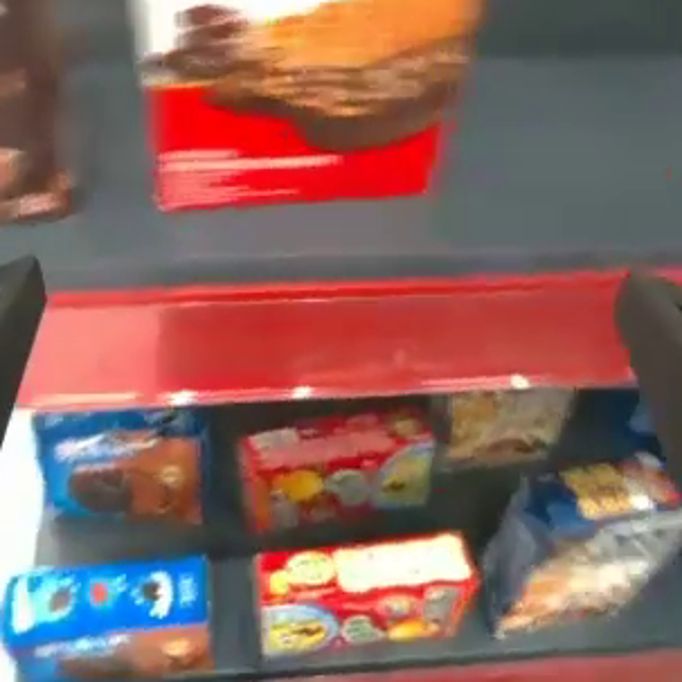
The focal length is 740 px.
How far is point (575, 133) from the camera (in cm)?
29.5
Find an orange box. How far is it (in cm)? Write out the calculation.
Pixel: (383, 590)
Edges: (259, 605), (478, 581)
Apparent size = sqrt((478 - 259)**2 + (605 - 581)**2) = 220 px
Real size ~ 14.5 cm
Distance = focal length * real size / apparent size = 740 * 14.5 / 220 = 48.8 cm
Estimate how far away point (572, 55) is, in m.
0.34
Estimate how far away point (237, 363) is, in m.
0.24
